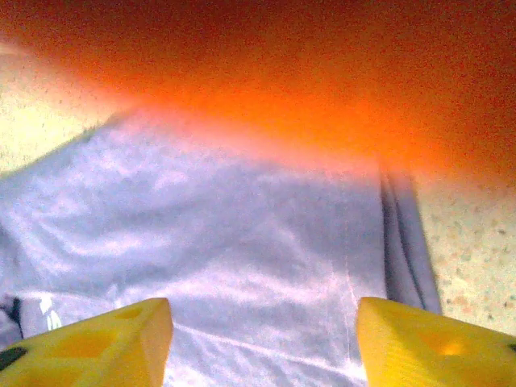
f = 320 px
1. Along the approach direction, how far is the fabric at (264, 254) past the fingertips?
~6.3 cm.
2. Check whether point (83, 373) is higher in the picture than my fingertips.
No.
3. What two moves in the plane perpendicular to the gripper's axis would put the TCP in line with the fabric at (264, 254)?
Right 0.1 cm, then down 2.5 cm.
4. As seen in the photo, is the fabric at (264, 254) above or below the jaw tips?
Above.
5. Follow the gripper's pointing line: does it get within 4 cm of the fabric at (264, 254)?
Yes.
